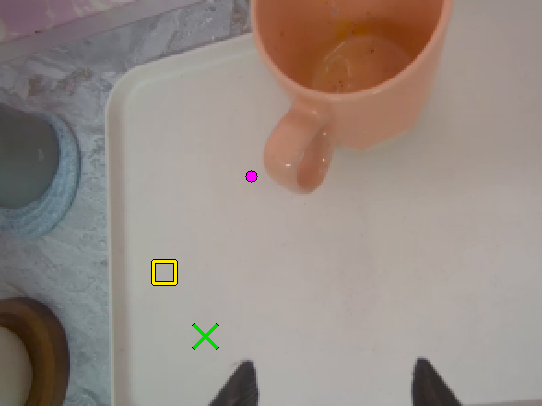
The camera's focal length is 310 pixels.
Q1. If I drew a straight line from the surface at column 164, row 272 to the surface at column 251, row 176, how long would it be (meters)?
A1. 0.095

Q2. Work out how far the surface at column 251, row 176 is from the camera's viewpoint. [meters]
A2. 0.239

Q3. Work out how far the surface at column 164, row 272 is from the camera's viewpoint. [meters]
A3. 0.255

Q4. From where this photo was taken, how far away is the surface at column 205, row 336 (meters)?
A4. 0.237

